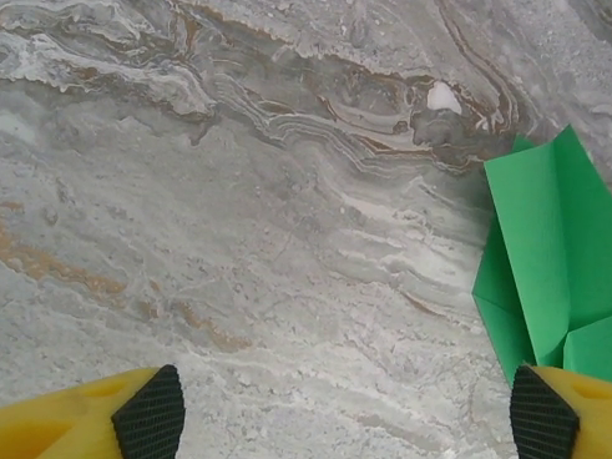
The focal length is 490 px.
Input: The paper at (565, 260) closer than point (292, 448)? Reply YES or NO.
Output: NO
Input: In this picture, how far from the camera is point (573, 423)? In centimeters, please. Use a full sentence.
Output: Point (573, 423) lies at roughly 6.8 centimeters from the camera.
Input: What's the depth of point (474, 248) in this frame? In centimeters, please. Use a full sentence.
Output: Looking through the camera, point (474, 248) is about 24.8 centimeters away.
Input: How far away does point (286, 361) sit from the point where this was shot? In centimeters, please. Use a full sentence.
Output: The z-distance from the camera to point (286, 361) is 21.0 centimeters.
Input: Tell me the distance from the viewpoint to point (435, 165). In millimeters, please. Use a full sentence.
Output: The distance from the camera to point (435, 165) is 251 millimeters.
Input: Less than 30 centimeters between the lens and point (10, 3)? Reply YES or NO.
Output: YES
